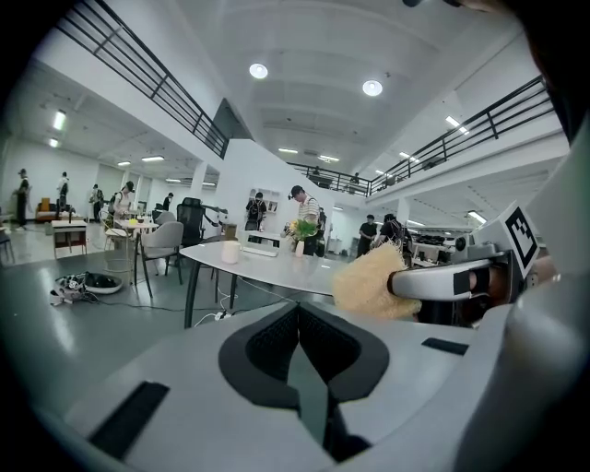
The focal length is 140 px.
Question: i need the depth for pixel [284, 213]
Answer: 387 cm

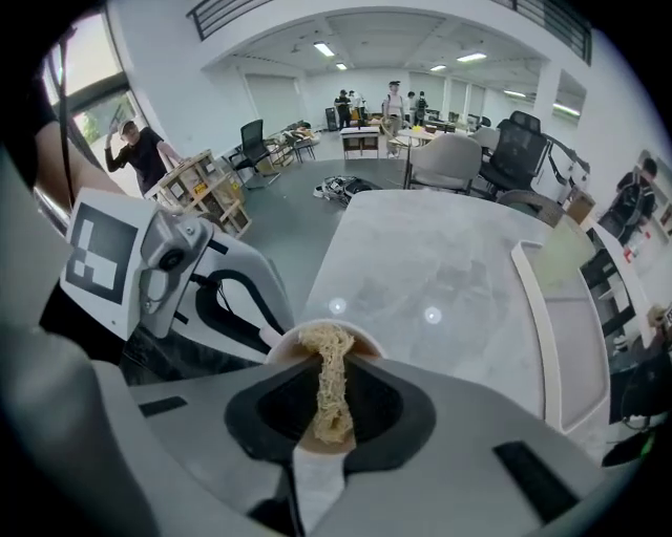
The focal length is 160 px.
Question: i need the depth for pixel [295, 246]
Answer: 132 cm

